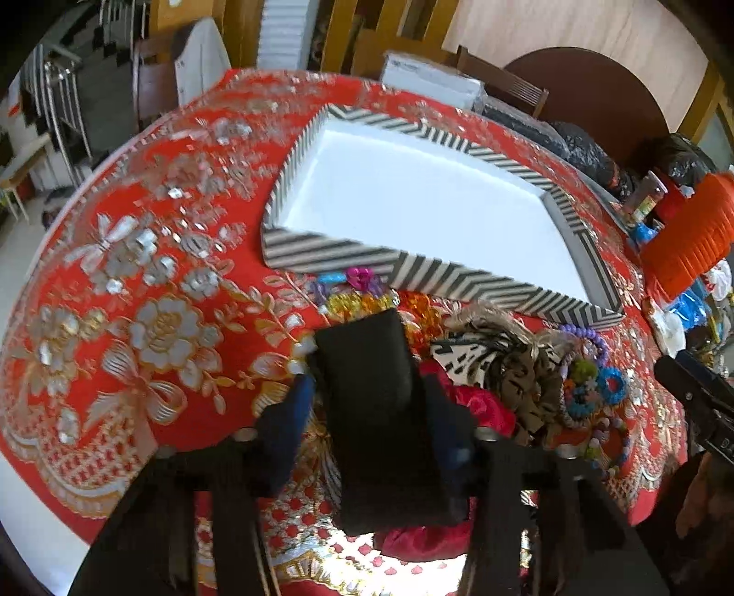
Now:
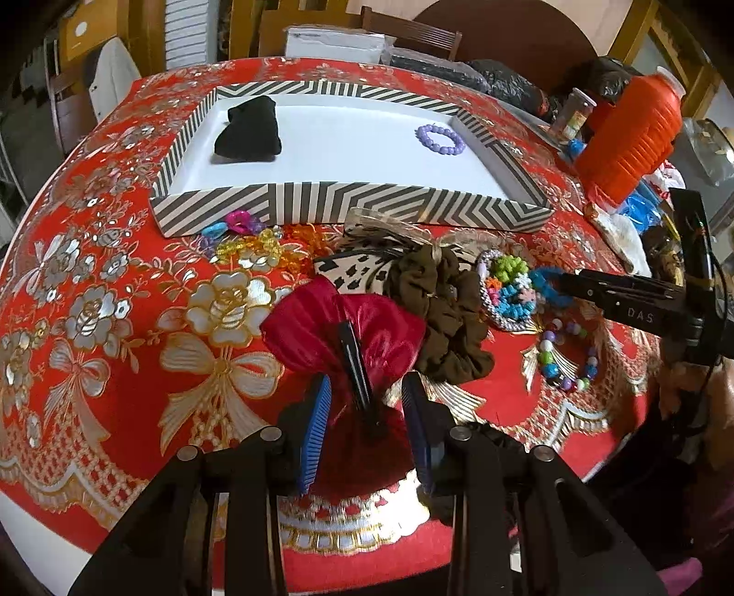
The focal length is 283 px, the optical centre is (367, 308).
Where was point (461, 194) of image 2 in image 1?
[560, 296]
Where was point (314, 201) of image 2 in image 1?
[437, 277]
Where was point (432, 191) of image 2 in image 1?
[539, 290]
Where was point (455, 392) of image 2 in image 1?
hidden
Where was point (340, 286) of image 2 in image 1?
[448, 370]
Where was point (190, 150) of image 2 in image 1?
[300, 171]
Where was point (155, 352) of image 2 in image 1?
[247, 398]
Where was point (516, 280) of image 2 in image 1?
[586, 382]
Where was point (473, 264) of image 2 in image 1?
[557, 364]
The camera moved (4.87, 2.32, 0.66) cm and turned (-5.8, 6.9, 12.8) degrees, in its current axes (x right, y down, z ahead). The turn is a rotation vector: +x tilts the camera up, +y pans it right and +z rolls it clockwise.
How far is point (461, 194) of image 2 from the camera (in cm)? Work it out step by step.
Same point in image 1: (560, 296)
Lens distortion: too large to triangulate
Depth ≈ 18.0 cm
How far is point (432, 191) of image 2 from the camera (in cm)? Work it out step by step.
Same point in image 1: (539, 290)
Lens distortion: too large to triangulate
Depth ≈ 17.4 cm
